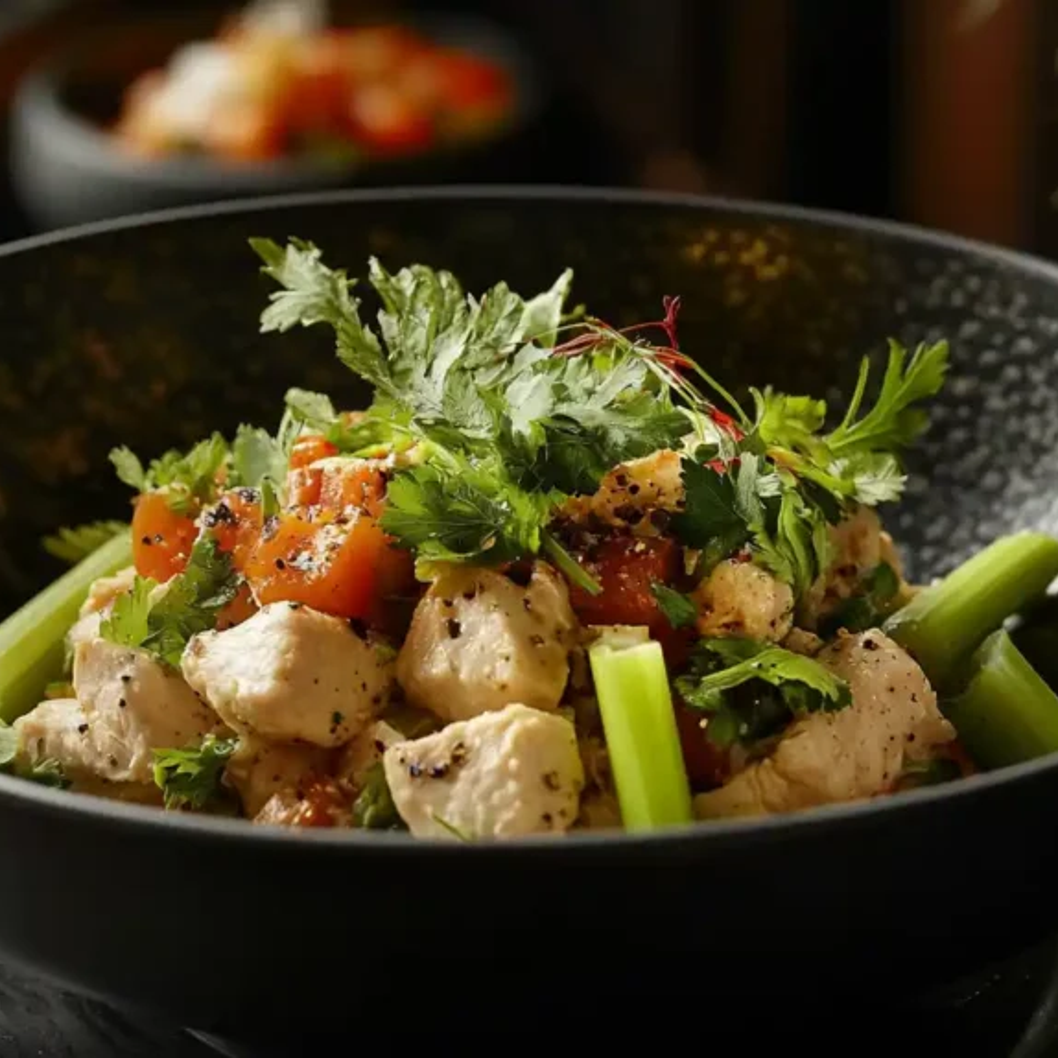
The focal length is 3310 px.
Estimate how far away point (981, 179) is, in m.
0.80
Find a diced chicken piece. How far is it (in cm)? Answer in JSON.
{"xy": [845, 736], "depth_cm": 41.1}
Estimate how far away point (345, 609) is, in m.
0.43
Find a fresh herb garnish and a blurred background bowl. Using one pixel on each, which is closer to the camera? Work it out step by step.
Fresh herb garnish: at (478, 402), depth ≈ 42.7 cm
Blurred background bowl: at (131, 181), depth ≈ 73.0 cm
Compare the depths: 42.7 < 73.0
Answer: fresh herb garnish
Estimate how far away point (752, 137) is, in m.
0.88
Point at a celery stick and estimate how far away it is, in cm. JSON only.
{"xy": [640, 734], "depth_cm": 39.8}
